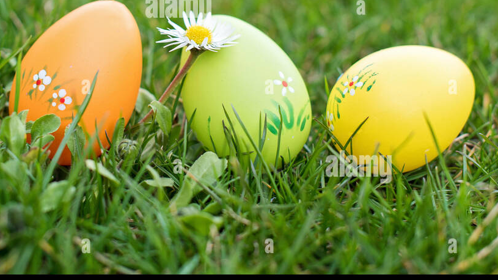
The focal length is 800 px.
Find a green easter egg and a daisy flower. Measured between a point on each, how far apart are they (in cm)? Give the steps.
Green easter egg: at (249, 98), depth ≈ 26.4 cm
Daisy flower: at (199, 34), depth ≈ 26.4 cm
Difference across the image ≈ 2.7 cm
Depth difference = 26.4 - 26.4 = 0.0 cm
Total distance = √(difference across the image² + depth difference²) = √(2.7² + 0.0²) = 2.7 cm
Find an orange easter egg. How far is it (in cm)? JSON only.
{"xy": [77, 71], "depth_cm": 26.3}
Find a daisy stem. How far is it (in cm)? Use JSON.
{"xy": [175, 80], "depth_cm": 26.9}
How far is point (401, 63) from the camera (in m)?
0.272
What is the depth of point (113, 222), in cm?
24.0
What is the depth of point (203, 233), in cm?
23.8
